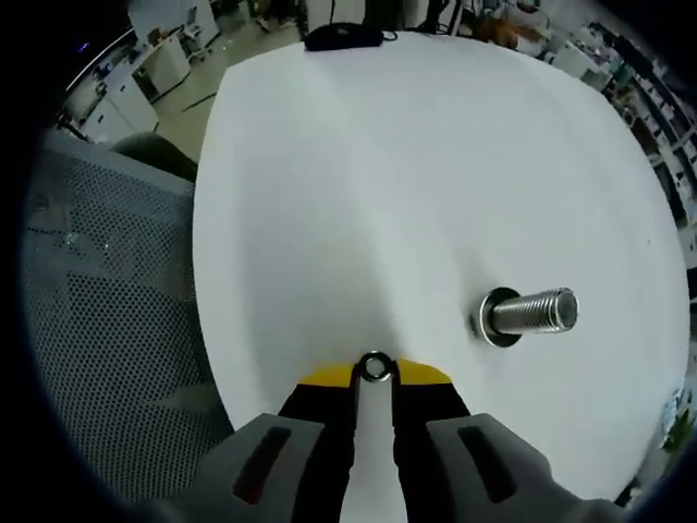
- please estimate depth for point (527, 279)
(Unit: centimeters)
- 13.9 cm
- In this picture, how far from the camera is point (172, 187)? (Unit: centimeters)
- 14.4 cm
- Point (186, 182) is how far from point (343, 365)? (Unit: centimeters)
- 20.4 cm
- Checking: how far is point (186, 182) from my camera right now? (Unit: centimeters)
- 15.6 cm
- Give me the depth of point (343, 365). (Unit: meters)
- 0.097 m
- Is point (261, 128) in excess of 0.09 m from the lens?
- yes
